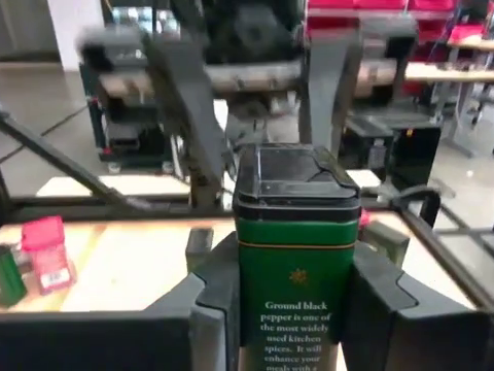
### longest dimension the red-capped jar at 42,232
95 millimetres.

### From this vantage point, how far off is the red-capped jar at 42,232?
432 millimetres.

